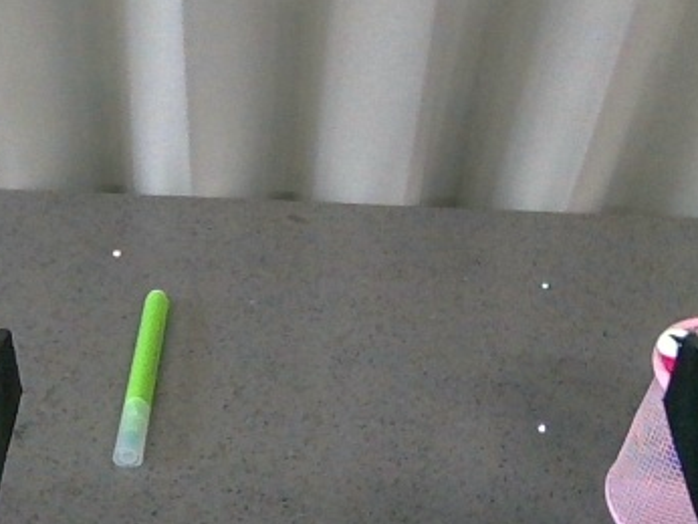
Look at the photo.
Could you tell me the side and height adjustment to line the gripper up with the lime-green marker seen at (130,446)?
left 7.9 cm and down 26.4 cm
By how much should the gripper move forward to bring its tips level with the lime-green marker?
23.1 cm
